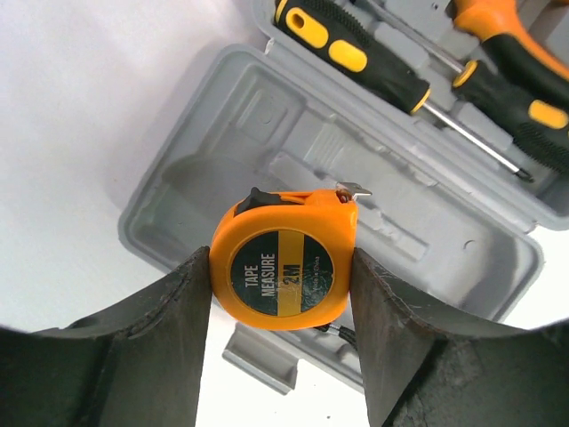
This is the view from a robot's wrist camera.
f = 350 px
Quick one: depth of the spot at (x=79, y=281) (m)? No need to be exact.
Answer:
0.21 m
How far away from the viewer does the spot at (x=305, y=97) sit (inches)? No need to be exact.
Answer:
7 in
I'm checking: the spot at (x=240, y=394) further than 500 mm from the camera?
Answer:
no
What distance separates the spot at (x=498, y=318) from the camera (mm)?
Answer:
187 mm
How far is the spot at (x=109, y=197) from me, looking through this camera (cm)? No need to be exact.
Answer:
20 cm
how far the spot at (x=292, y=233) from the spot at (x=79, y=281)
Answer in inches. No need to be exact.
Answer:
6 in
